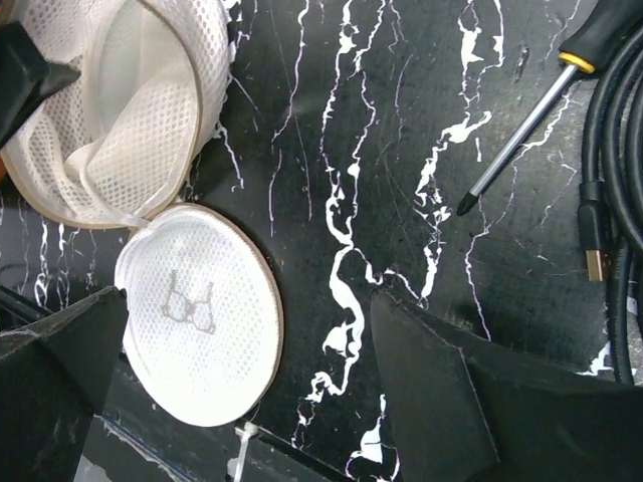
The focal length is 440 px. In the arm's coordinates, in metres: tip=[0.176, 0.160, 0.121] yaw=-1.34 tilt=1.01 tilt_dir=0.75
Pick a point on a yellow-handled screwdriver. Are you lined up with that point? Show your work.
Yellow-handled screwdriver: at (589, 49)
Going straight down, the gripper lands at: (377, 270)
Offset right in the picture ~ 0.091 m
Offset up in the picture ~ 0.091 m
Picture right, in the arm's axes = (cos(yaw), sin(yaw)) = (cos(-1.34), sin(-1.34)) = (0.229, -0.973)
Picture up, in the arm's axes = (-sin(yaw), cos(yaw)) = (0.973, 0.229)
Move = offset right * picture right + offset up * picture up = 0.091 * (0.229, -0.973) + 0.091 * (0.973, 0.229) = (0.109, -0.068) m
New position = tip + move = (0.176, 0.160) + (0.109, -0.068) = (0.285, 0.092) m
Distance to move = sqrt(0.109**2 + (-0.068)**2) = 0.128 m
Lined up (within 0.02 m)? 0.128 >= 0.02, so no
